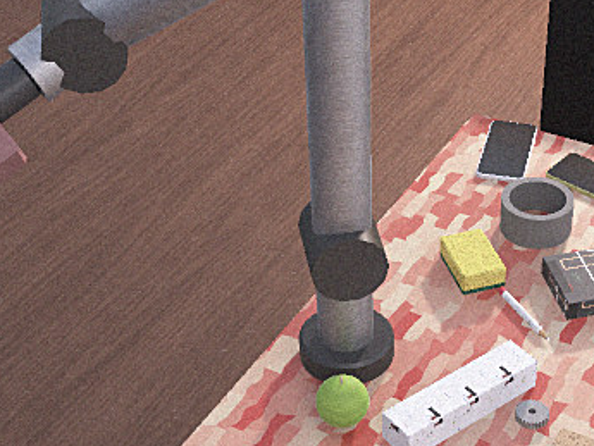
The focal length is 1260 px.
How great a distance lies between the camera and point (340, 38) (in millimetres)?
1207

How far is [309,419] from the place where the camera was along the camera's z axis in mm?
1417

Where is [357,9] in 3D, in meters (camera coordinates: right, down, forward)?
(0.057, -0.201, 1.195)

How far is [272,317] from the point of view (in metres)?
2.51

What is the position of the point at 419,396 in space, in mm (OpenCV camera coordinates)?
(135, 192, 1379)

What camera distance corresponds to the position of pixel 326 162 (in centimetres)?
129.6

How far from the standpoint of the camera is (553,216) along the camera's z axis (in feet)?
5.30

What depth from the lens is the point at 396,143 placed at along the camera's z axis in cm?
297.9

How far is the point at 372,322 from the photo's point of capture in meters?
1.45

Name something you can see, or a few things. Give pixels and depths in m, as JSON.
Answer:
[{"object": "phone", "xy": [507, 150], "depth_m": 1.809}, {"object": "sponge", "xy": [472, 262], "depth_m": 1.576}]

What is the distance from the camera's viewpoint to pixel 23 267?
267.8 cm
